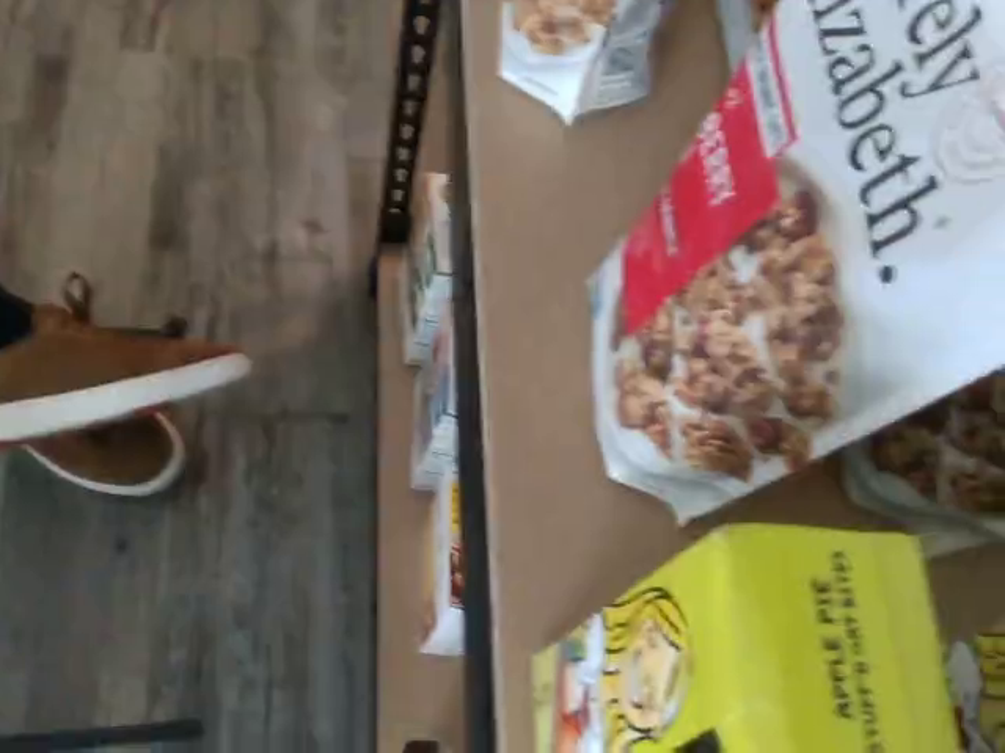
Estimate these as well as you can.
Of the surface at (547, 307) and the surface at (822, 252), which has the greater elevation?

surface at (822, 252)

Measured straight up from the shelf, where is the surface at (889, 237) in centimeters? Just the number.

15.1

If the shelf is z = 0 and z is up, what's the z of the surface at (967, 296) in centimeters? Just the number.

16.1

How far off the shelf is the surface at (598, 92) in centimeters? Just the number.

1.7

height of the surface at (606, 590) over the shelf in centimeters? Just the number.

0.0

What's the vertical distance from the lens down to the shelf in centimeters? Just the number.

33.5

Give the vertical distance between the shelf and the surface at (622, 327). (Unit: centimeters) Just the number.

4.1

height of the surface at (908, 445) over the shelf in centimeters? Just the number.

3.9

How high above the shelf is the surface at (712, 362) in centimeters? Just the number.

8.1

